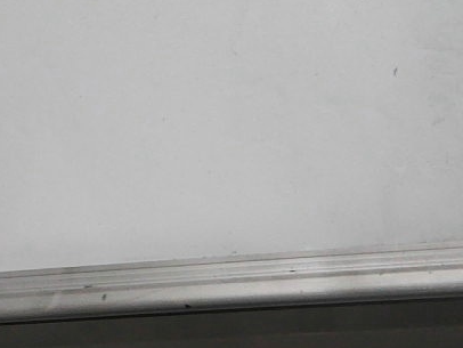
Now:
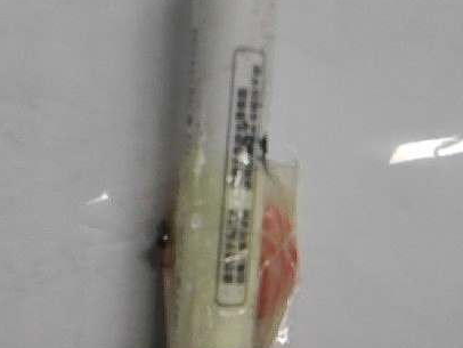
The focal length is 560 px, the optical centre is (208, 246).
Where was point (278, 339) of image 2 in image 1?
out of view
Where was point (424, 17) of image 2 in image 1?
out of view
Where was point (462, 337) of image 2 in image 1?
out of view
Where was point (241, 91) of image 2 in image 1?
out of view
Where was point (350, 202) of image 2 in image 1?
out of view
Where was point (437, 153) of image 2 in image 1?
out of view
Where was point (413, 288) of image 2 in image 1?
out of view
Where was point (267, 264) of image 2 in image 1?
out of view
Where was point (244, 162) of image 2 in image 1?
out of view
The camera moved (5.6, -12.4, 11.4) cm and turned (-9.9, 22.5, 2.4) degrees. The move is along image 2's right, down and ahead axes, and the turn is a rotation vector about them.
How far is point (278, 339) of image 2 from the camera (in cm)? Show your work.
Same point in image 1: out of view, so can't triangulate
Depth ≈ 11.9 cm
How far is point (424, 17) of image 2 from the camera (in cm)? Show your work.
Same point in image 1: out of view, so can't triangulate
Depth ≈ 12.0 cm
